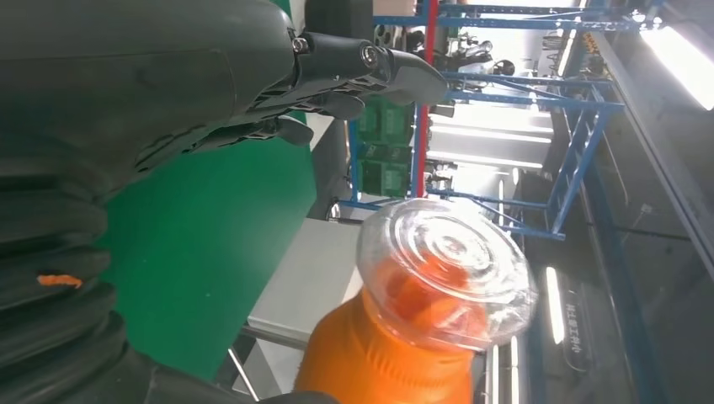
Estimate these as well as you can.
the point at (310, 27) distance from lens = 29.4 inches.
